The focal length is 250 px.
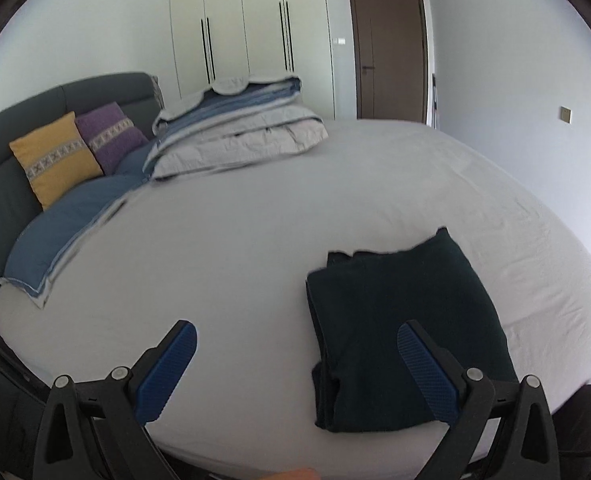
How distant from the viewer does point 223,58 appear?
1.846 m

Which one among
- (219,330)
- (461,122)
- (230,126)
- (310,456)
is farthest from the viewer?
(461,122)

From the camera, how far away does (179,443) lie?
0.600 feet

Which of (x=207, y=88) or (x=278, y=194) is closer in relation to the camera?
(x=278, y=194)

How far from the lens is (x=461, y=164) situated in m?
0.760

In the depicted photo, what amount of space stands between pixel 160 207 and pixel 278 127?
0.516 meters

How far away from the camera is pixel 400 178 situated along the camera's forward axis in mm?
676

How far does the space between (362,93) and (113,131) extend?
2717 millimetres

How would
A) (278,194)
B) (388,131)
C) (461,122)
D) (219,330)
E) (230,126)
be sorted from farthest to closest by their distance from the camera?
1. (461,122)
2. (388,131)
3. (230,126)
4. (278,194)
5. (219,330)

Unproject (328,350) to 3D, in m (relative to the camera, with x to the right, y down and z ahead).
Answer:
(0.040, 0.133, 0.272)

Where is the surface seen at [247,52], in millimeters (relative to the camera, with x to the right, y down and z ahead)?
(-470, -1849, 1862)

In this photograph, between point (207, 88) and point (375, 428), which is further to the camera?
point (207, 88)

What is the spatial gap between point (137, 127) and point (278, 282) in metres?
1.517

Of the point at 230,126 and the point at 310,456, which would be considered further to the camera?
the point at 230,126

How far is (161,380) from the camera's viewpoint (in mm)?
70

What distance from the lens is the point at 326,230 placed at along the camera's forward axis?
1.606 ft

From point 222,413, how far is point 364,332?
0.200 m

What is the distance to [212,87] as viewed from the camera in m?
0.858

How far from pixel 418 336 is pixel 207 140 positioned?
0.950m

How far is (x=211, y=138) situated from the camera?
0.846 m

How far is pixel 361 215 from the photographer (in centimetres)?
52.4

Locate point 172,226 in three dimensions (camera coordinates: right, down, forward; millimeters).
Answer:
(-309, -37, 564)

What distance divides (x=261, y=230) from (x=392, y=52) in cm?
306.2
